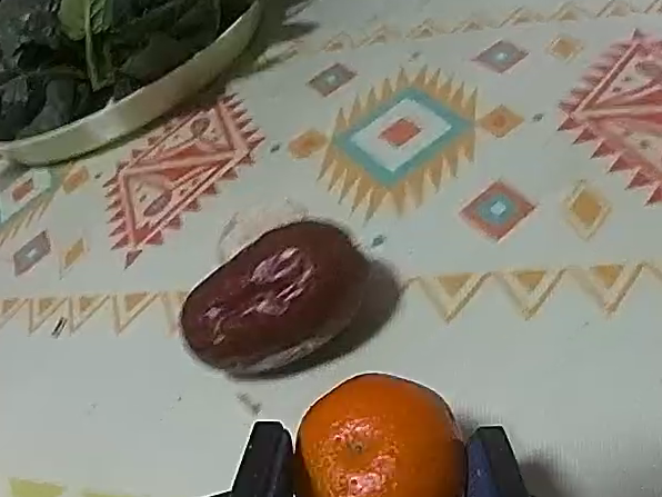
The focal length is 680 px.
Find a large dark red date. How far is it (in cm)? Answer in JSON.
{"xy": [272, 308], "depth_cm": 16.4}
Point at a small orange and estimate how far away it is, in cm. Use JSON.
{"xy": [380, 464], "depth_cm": 11.2}
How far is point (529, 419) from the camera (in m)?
0.151
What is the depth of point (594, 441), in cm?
14.2
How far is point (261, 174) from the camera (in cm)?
24.5
